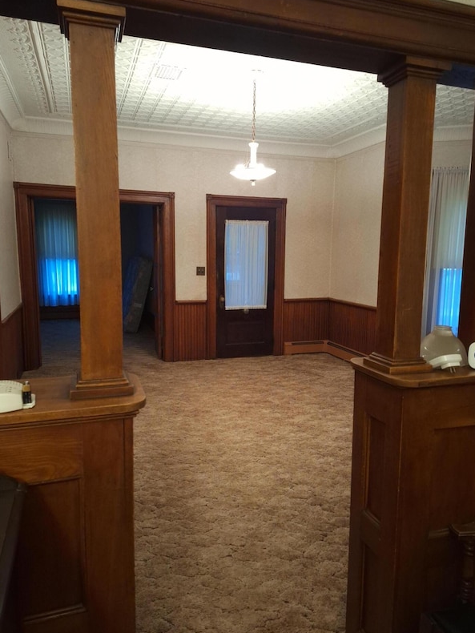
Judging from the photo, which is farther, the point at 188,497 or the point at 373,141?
the point at 373,141

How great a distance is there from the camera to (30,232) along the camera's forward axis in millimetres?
5627

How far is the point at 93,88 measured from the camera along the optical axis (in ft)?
4.38

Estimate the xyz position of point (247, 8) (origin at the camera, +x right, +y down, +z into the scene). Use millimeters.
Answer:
(30, -886, 1373)

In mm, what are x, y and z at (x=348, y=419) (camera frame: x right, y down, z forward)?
(1000, 932, 4291)

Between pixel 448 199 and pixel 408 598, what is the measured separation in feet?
14.2

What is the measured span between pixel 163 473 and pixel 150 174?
3.99 m

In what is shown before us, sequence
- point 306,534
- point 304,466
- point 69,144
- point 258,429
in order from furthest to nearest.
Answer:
point 69,144
point 258,429
point 304,466
point 306,534

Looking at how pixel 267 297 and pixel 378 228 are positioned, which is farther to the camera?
pixel 267 297

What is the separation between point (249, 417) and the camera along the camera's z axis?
433 centimetres

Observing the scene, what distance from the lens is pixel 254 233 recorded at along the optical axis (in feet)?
21.4

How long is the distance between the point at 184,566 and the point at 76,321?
8280 mm

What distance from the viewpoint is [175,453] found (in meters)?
3.60

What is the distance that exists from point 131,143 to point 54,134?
893 mm

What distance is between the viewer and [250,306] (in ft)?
21.8

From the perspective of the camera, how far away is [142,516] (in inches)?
109

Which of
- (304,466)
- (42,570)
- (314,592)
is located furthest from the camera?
(304,466)

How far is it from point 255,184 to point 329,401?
124 inches

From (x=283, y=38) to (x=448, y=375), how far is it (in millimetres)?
1235

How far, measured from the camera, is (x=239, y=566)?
2362 mm

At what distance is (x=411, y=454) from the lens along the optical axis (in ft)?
5.24

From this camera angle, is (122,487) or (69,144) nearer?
(122,487)

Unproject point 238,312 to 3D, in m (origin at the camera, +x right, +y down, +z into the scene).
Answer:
(0.01, -0.06, 6.57)
